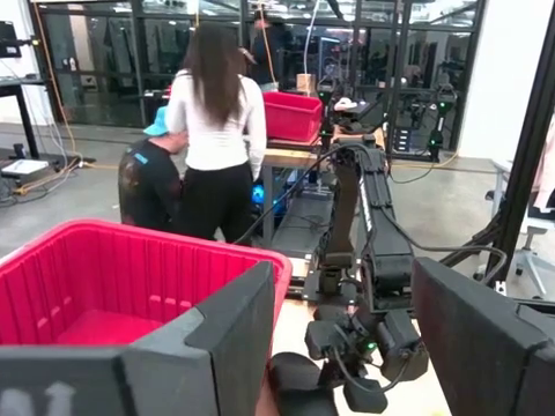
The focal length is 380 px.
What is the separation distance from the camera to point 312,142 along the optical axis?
2.379m

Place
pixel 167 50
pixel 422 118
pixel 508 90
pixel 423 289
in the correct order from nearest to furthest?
pixel 423 289 < pixel 422 118 < pixel 508 90 < pixel 167 50

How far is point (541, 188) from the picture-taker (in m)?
2.028

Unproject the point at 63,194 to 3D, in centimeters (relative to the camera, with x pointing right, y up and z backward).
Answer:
(-202.1, 12.5, -373.3)

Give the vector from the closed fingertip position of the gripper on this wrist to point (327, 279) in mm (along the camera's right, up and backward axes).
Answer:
(101, -148, -772)

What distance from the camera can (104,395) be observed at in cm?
3.7

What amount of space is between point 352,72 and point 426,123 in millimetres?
1992

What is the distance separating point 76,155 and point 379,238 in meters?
4.943

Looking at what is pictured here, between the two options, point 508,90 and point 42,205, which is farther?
point 508,90

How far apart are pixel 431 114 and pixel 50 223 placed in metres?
3.014

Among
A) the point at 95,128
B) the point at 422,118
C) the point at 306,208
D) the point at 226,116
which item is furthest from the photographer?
the point at 95,128

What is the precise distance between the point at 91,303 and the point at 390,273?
0.626 meters

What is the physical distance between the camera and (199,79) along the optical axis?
1.623 meters

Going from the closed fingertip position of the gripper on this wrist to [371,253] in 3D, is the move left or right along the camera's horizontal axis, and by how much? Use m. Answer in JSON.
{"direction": "right", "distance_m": 0.111}

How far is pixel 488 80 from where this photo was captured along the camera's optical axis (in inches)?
184.25

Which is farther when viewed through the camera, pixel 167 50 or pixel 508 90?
pixel 167 50

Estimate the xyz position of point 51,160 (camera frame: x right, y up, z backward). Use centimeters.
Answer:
(-247.2, 52.7, -434.5)

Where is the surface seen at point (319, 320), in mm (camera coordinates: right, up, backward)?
(66, -173, -570)

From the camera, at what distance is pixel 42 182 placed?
391.3 centimetres

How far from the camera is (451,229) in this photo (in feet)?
10.695

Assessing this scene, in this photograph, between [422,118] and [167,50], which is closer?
[422,118]

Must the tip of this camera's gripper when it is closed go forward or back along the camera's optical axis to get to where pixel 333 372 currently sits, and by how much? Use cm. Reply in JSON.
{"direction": "forward", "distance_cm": 45.8}

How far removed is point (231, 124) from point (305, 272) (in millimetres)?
959

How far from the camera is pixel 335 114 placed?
252.6 centimetres

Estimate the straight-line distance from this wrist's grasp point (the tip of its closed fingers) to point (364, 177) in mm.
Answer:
501

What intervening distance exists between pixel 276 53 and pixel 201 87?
10.287 ft

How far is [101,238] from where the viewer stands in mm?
752
